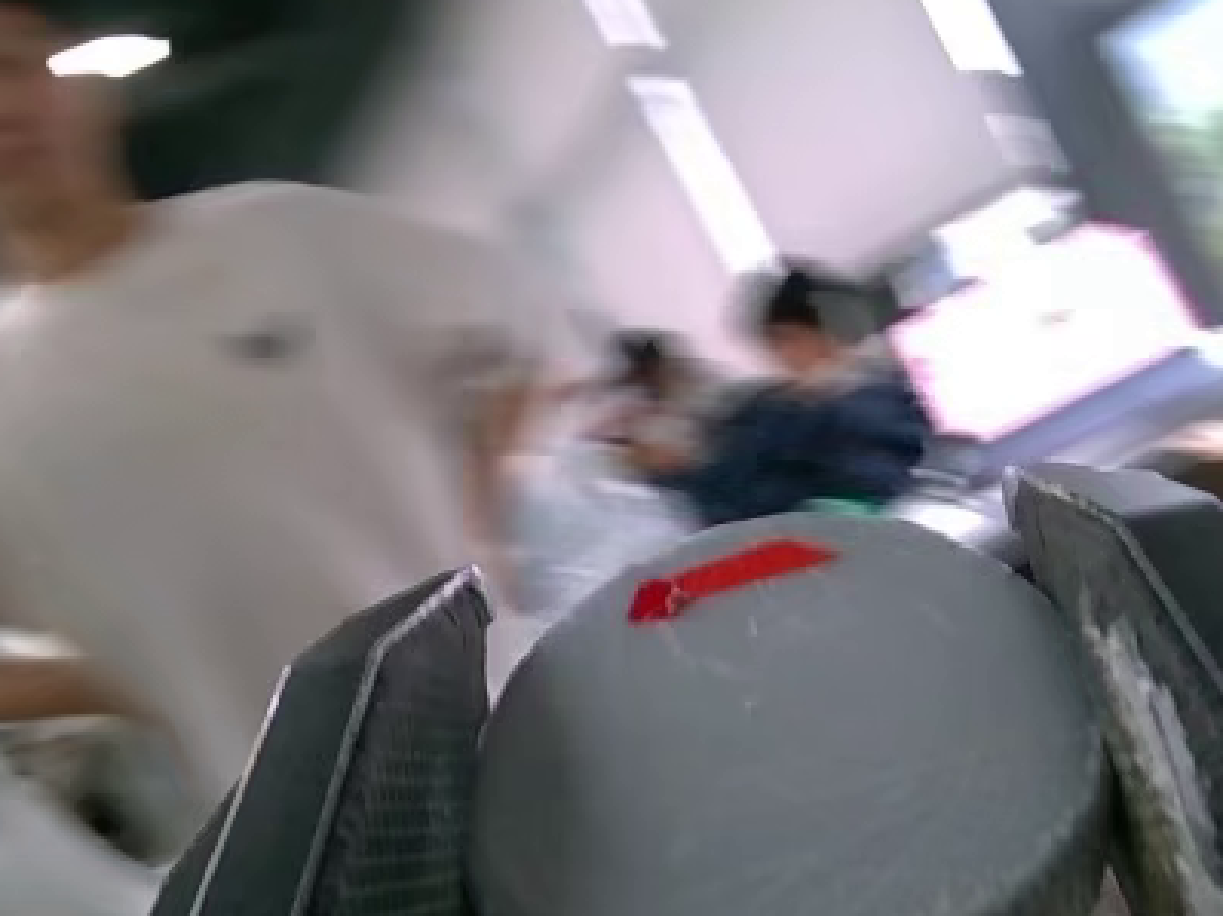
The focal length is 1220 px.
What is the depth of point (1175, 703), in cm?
7.0
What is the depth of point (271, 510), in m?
1.006
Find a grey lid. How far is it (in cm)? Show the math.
Position in the image: (786, 856)
Opposite edges: (472, 873), (1095, 742)
Size in pixels = √((1095 − 472)² + (873 − 742)²) = 637 px
True size ≈ 4.4 cm
Distance from the camera = focal length × true size ÷ size in pixels = 1220 × 4.4 ÷ 637 = 8.4 cm
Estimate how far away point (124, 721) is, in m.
1.017
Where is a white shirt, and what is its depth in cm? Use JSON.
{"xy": [185, 458], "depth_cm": 98.7}
